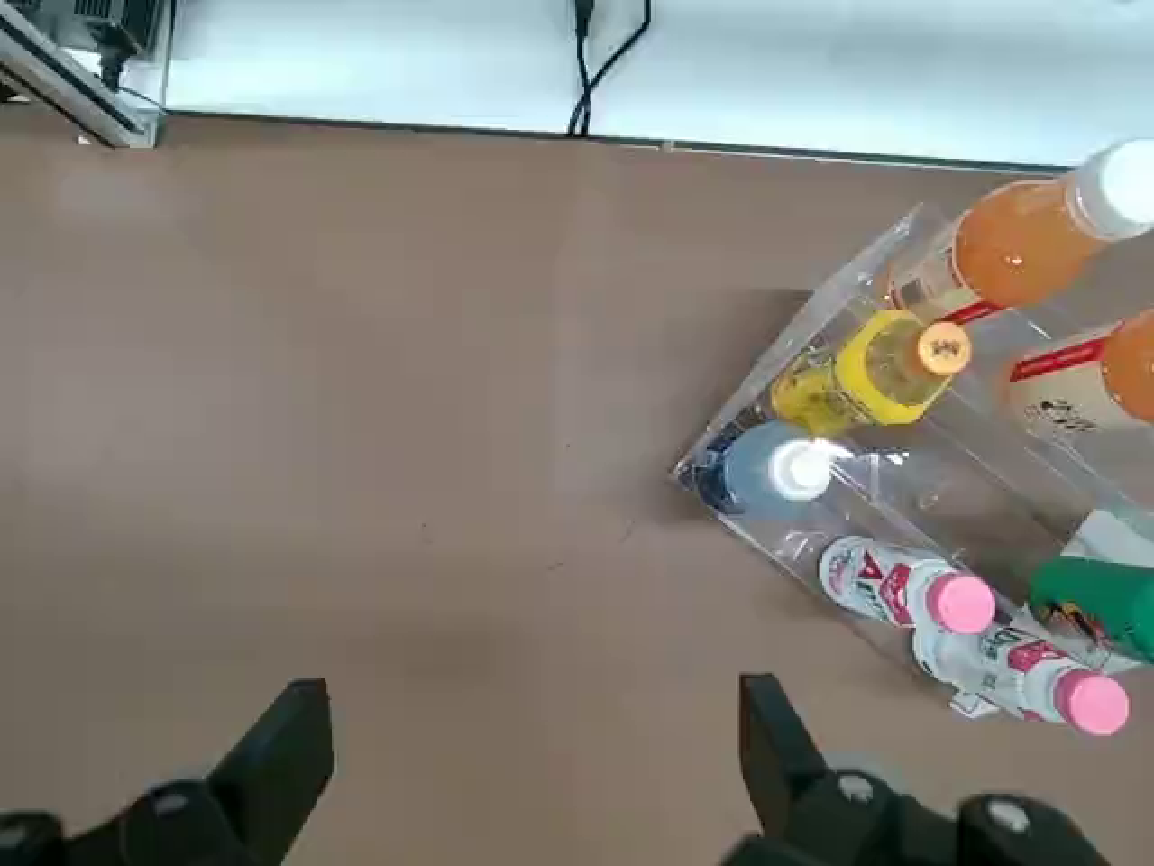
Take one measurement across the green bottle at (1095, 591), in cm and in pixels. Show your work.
Real span ≈ 5.8 cm
Endpoints: (1089, 638), (1100, 561)
Apparent span = √((1100 − 1089)² + (638 − 561)²) = 78 px
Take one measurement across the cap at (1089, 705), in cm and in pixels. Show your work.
Real span ≈ 3.8 cm
Endpoints: (1082, 729), (1100, 674)
Apparent span = √((1100 − 1082)² + (729 − 674)²) = 58 px
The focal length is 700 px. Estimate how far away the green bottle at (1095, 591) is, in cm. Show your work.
Depth = focal length × real span / apparent span = 700 × 5.8 / 78 = 52.1 cm
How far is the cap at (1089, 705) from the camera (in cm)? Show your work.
Depth = focal length × real span / apparent span = 700 × 3.8 / 58 = 45.9 cm
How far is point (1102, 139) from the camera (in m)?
0.689
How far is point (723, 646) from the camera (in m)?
0.656
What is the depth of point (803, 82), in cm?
69.7
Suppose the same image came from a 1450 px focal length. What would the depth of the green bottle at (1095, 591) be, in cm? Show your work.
Depth = focal length × real span / apparent span = 1450 × 5.8 / 78 = 107.8 cm
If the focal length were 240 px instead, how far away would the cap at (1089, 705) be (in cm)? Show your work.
Depth = focal length × real span / apparent span = 240 × 3.8 / 58 = 15.7 cm
